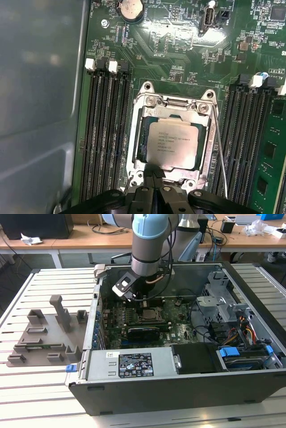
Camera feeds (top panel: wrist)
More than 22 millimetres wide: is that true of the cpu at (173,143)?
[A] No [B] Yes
B
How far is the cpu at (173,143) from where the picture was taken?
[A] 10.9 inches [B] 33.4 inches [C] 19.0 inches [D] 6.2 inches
D
